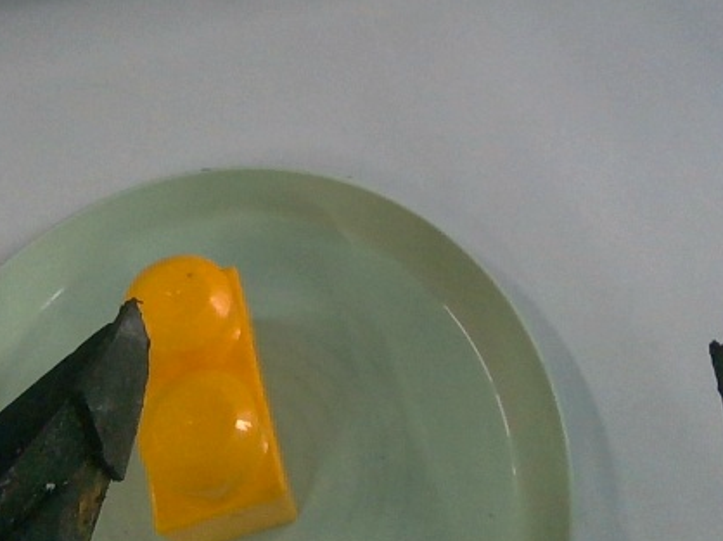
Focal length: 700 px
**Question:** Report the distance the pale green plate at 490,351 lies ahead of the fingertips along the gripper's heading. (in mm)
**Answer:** 83 mm.

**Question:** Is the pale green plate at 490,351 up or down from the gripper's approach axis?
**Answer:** Down.

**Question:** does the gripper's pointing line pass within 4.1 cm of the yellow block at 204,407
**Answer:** No.

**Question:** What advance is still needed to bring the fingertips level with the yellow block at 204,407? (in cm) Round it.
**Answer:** 3 cm.

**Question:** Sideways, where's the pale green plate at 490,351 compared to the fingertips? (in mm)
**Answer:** Right: 29 mm.

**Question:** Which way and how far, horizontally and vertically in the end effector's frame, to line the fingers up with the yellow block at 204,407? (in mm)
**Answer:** Left: 44 mm; down: 49 mm.

